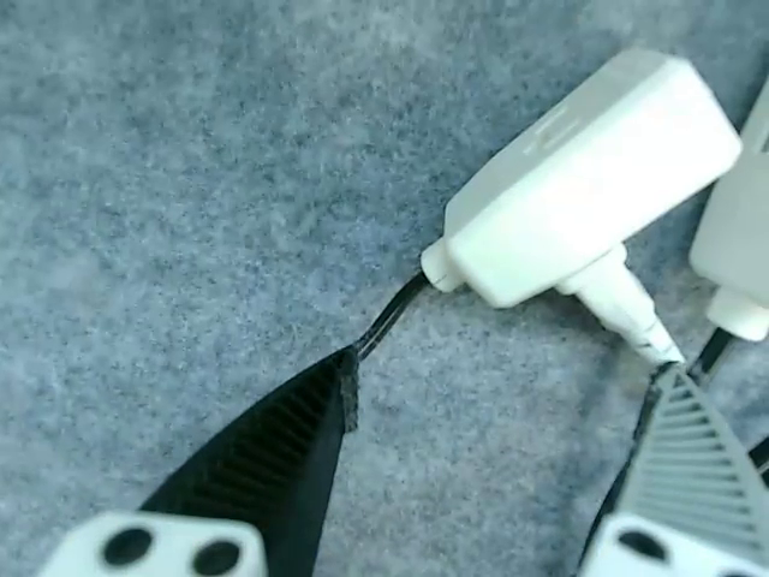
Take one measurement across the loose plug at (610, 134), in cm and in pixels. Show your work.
Physical span ≈ 4.4 cm
Opposite edges: (558, 289), (640, 49)
Span in the image = √((640 - 558)² + (289 - 49)²) = 254 px
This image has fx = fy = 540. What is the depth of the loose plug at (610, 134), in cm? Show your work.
Distance from the camera = focal length × physical span / span in the image = 540 × 4.4 / 254 = 9.4 cm
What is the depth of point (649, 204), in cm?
9.0
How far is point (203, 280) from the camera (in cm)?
13.0
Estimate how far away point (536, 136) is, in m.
0.104
